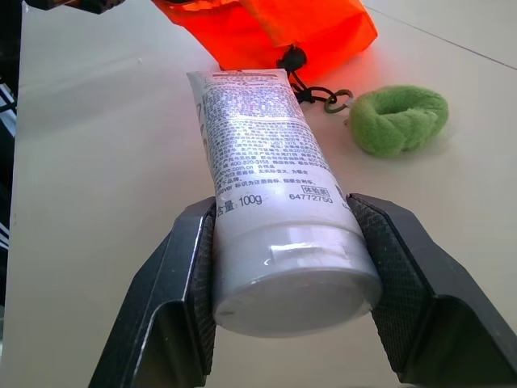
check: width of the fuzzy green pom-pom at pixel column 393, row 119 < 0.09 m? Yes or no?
yes
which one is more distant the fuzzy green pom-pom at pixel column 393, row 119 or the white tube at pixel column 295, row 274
fuzzy green pom-pom
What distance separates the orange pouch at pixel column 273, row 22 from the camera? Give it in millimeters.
209
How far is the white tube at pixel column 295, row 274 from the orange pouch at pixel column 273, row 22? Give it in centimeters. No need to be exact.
19
